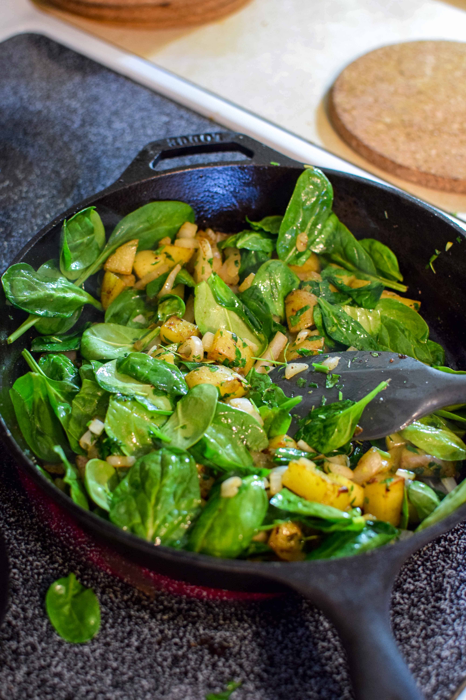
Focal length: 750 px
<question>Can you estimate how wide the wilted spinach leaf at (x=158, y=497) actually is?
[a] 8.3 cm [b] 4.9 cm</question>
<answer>b</answer>
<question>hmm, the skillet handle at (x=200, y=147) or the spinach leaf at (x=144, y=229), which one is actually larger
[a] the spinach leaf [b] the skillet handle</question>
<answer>b</answer>
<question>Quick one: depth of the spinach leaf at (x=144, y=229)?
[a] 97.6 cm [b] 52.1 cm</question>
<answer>b</answer>
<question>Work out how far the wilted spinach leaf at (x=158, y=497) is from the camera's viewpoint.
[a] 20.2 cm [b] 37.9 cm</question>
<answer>b</answer>
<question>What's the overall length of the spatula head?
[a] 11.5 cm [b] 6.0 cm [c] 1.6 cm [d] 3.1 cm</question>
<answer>a</answer>
